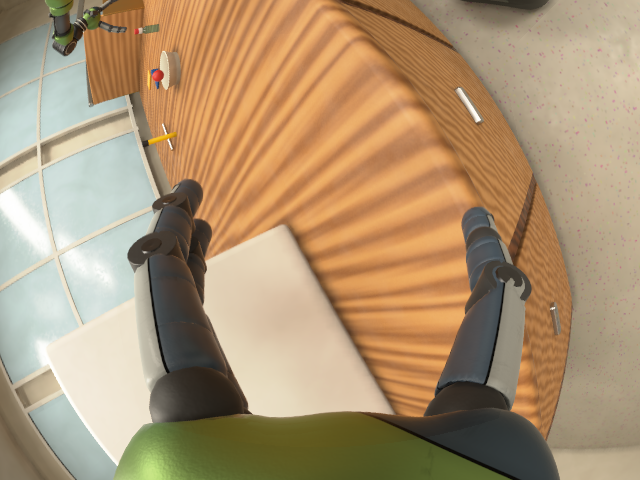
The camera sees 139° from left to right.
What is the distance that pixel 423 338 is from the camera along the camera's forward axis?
15.03 inches

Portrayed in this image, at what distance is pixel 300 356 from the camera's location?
18.38 inches

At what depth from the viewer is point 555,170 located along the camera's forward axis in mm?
730

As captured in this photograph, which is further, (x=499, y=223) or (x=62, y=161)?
(x=62, y=161)

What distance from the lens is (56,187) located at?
1324 mm

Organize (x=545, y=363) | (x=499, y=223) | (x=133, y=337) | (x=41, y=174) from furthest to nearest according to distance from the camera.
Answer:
(x=41, y=174) → (x=545, y=363) → (x=499, y=223) → (x=133, y=337)

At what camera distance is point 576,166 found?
0.650 meters

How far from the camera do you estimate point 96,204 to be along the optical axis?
4.942ft

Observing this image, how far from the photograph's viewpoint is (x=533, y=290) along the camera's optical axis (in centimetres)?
41.4

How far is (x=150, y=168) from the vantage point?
6.201 feet

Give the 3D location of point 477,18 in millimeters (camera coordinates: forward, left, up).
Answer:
(667, -643, 905)

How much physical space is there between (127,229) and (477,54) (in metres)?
2.357

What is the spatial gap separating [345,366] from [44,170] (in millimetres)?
2597

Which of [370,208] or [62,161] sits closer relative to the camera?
[370,208]

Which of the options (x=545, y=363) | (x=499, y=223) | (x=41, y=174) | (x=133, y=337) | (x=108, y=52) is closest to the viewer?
(x=133, y=337)

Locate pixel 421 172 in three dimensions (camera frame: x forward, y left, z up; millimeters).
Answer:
(280, -116, 77)

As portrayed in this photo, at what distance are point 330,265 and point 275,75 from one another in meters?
0.357

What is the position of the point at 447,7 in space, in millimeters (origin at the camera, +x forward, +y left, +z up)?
(724, -548, 999)

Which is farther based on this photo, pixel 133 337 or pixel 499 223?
pixel 499 223

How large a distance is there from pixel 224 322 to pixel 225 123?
1.519ft

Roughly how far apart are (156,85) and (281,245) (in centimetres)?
112.9

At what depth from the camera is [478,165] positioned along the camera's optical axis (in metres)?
0.394

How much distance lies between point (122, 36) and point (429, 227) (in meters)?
1.845
